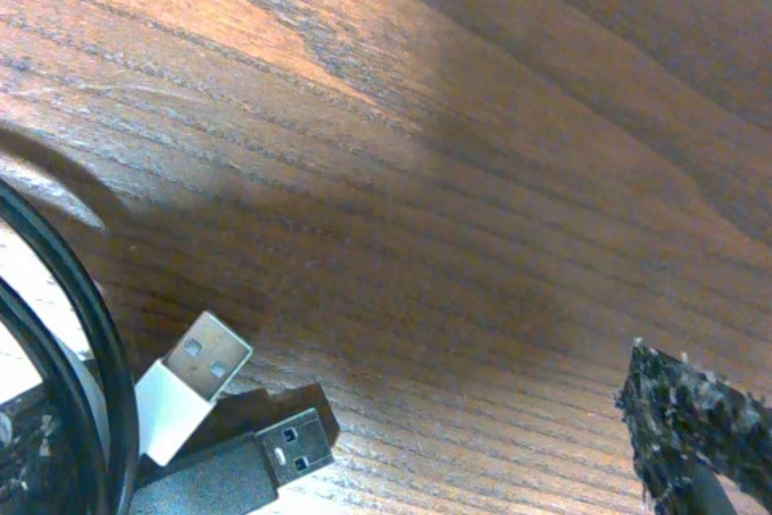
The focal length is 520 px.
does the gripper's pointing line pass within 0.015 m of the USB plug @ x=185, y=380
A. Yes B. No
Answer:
B.
